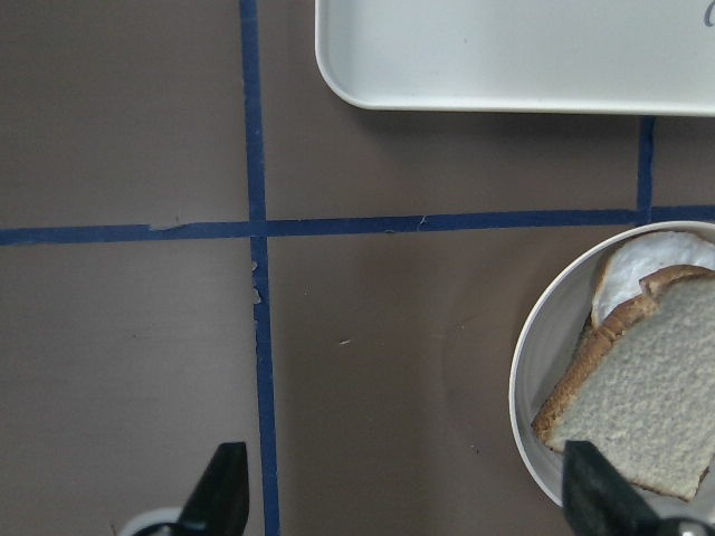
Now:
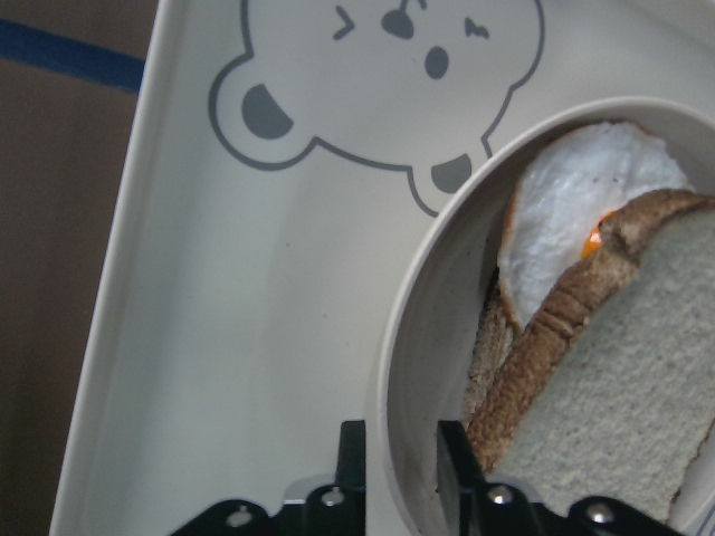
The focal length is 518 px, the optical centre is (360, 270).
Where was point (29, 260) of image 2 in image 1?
out of view
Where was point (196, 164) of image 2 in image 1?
out of view
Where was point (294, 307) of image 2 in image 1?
out of view
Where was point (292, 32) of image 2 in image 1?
out of view
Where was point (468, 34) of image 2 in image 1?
out of view
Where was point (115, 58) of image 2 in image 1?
out of view
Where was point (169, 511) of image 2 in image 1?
[374, 52]
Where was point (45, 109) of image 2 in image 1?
out of view
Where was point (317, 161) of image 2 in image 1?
out of view
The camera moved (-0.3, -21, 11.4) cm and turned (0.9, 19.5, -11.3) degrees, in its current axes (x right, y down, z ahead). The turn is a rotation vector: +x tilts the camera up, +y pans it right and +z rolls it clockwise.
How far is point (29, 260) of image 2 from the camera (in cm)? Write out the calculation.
In image 1: out of view, so can't triangulate
Estimated depth ≈ 15.1 cm
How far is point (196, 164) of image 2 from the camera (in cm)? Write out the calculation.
In image 1: out of view, so can't triangulate
Estimated depth ≈ 16.1 cm
